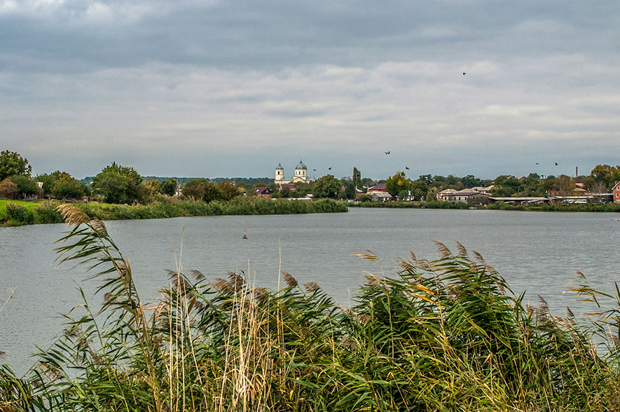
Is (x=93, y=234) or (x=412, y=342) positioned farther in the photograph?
(x=412, y=342)

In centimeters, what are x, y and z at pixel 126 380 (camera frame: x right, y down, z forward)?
(-197, 187, 665)

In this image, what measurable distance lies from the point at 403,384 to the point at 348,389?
62 centimetres

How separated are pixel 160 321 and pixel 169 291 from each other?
2.30 ft

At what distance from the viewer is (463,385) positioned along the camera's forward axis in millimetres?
6846

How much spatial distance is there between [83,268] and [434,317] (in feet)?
77.2

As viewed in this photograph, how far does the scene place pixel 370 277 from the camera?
8071 millimetres

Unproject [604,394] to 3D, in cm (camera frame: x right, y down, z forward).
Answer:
(336, 216, 716)

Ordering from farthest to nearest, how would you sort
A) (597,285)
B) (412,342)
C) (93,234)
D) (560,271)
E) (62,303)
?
(560,271), (597,285), (62,303), (412,342), (93,234)

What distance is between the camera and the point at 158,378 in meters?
6.25

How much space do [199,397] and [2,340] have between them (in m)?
8.91

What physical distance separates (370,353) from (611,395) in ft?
9.17

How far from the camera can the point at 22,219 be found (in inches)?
2494

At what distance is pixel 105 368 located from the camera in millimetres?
6939

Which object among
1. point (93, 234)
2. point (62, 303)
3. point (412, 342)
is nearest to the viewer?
point (93, 234)

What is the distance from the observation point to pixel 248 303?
7.35 m

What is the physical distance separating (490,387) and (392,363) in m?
1.09

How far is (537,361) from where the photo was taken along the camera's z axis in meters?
7.73

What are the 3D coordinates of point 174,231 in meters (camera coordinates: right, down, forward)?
(-12.58, 2.37, 57.16)

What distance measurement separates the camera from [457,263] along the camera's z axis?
8327mm

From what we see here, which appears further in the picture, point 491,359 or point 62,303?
point 62,303

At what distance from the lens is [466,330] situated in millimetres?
7602

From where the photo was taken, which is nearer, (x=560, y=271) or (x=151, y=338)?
(x=151, y=338)
